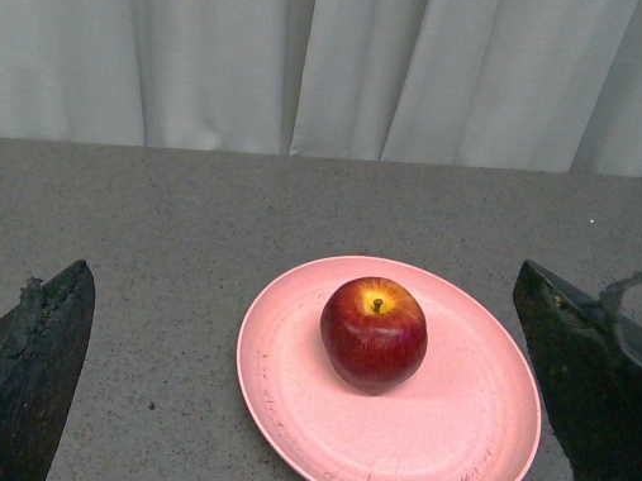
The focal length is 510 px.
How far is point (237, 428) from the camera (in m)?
0.364
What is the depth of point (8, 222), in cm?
55.1
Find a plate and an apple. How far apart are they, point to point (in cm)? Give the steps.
Plate: at (460, 420), depth: about 37.2 cm
Apple: at (372, 322), depth: about 35.7 cm
Difference across the image: about 10.4 cm
Depth difference = 37.2 - 35.7 = 1.5 cm
Straight-line distance = sqrt(difference across the image^2 + depth difference^2) = sqrt(10.4^2 + 1.5^2) = 10.5 cm
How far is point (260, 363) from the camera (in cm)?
39.8
